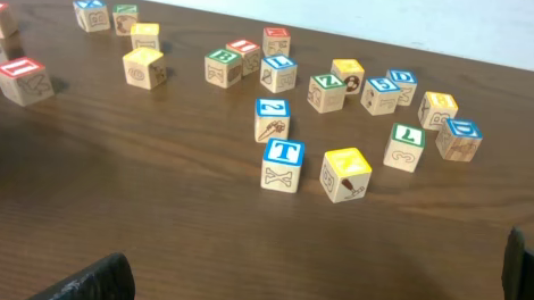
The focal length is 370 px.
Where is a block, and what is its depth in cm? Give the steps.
Position in the image: (344, 169)
Opposite edges: (320, 179), (370, 169)
Apparent span = sqrt((370 - 320)^2 + (179 - 169)^2) = 51 px
True span: about 4.3 cm
Depth = focal length * true span / apparent span = 370 * 4.3 / 51 = 31.2 cm
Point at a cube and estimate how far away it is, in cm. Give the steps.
Position in the image: (21, 74)
Opposite edges: (15, 59), (32, 102)
Apparent span = sqrt((32 - 15)^2 + (102 - 59)^2) = 46 px
True span: about 4.3 cm
Depth = focal length * true span / apparent span = 370 * 4.3 / 46 = 34.6 cm
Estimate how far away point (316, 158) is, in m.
0.335
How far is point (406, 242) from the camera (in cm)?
27.5
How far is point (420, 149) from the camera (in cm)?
32.5
